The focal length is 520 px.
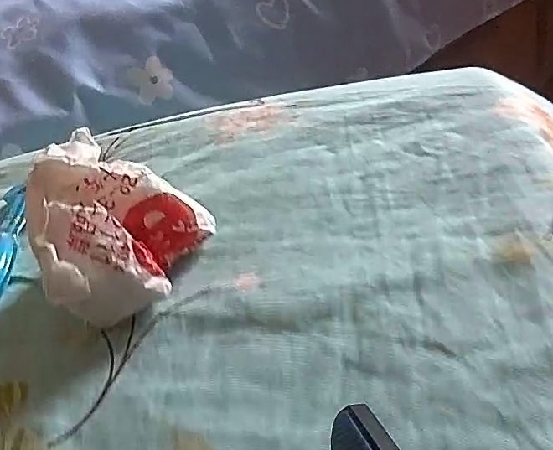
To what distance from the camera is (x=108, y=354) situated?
181mm

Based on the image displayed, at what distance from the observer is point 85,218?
16.9 centimetres

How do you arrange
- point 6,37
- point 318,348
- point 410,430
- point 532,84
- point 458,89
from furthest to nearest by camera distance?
point 532,84 → point 6,37 → point 458,89 → point 318,348 → point 410,430

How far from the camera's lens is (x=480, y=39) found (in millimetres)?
726

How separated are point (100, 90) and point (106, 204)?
27.8 cm

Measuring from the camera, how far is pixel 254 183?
9.10 inches

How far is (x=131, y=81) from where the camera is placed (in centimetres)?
42.7

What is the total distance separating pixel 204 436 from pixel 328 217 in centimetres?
9.8

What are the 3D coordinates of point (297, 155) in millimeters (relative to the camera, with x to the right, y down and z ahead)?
(10, -32, 238)

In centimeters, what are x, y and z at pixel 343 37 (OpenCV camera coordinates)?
(8.1, -20.4, 54.1)

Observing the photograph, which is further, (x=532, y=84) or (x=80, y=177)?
(x=532, y=84)

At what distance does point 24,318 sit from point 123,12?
1.073ft

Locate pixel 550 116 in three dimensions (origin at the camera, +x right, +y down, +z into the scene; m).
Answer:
(0.149, -0.059, 0.245)

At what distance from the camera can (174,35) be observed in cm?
44.2

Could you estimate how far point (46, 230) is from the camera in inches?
6.46

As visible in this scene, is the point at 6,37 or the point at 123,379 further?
the point at 6,37

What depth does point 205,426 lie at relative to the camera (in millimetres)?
151

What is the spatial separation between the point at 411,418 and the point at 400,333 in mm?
30

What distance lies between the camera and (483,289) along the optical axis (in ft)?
0.533

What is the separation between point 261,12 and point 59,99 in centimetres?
21.4

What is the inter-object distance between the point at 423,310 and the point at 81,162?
127 mm

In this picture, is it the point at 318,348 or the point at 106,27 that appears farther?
the point at 106,27

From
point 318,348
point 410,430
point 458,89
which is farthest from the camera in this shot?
point 458,89
